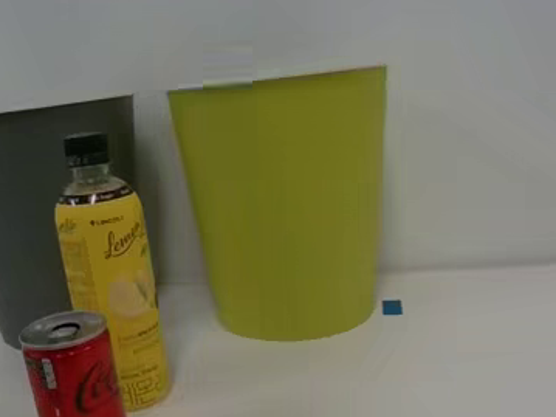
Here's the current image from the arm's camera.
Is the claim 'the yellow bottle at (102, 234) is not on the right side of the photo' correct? yes
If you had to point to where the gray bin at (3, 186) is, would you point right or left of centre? left
